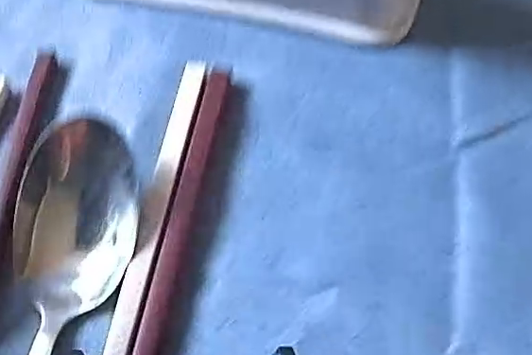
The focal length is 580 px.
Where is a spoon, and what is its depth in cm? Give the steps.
Pixel: (79, 192)
Opposite edges: (14, 265), (127, 265)
Span in the image = 127 − 14 = 113 px
Physical span ≈ 3.1 cm
Distance from the camera = focal length × physical span ÷ span in the image = 580 × 3.1 ÷ 113 = 15.9 cm
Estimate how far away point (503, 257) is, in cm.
13.7
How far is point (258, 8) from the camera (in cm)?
19.7
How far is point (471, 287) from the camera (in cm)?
13.5
